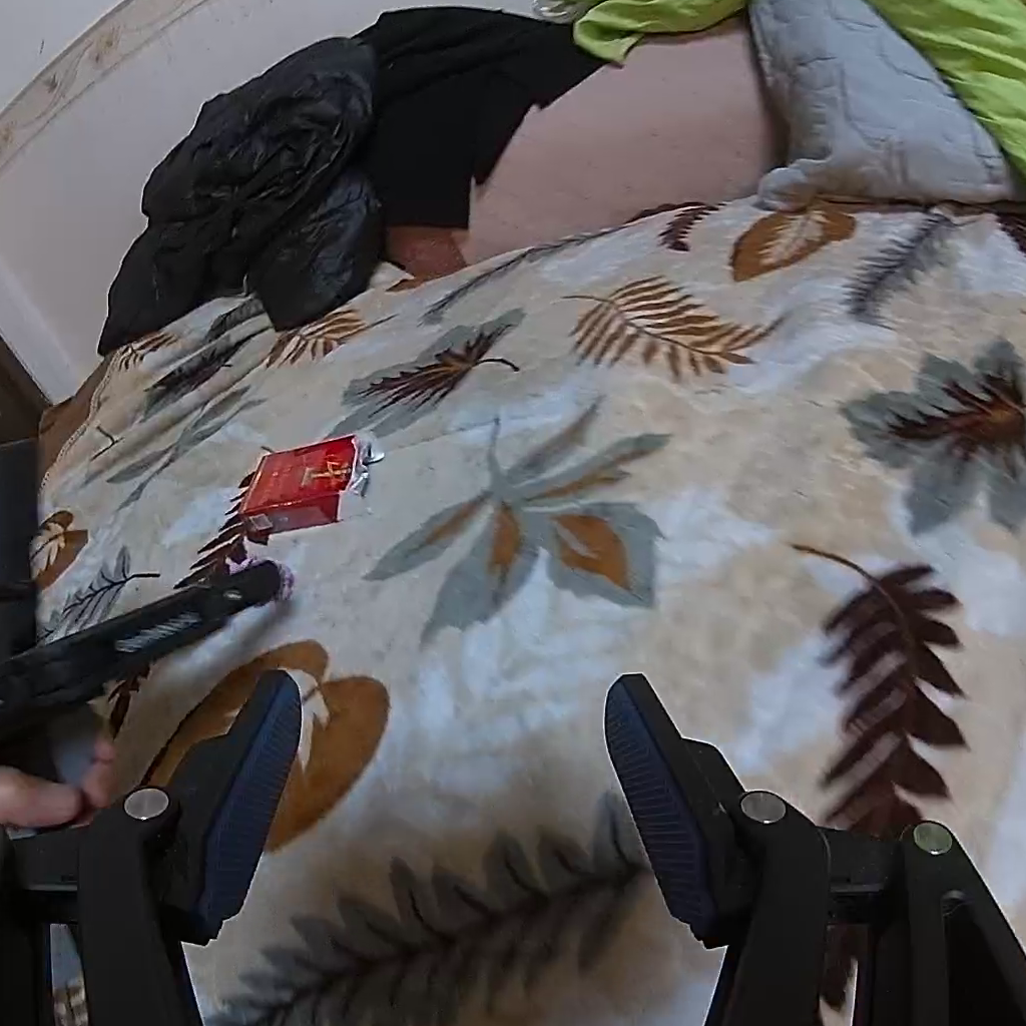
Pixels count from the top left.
The red pack is roughly three inches across.
